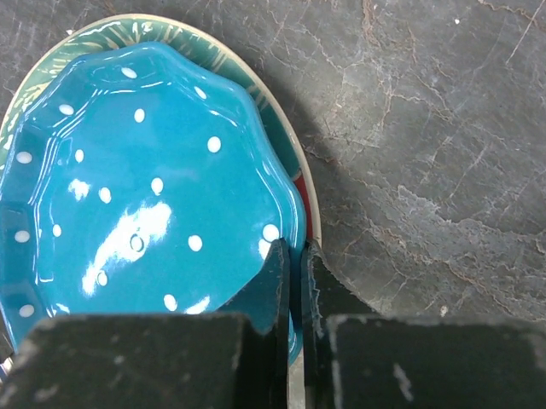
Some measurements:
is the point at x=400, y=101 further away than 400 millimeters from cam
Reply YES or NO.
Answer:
NO
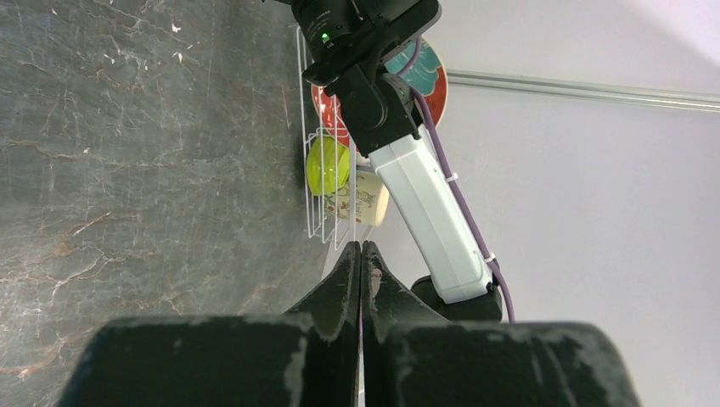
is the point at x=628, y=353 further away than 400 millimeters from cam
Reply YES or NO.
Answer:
YES
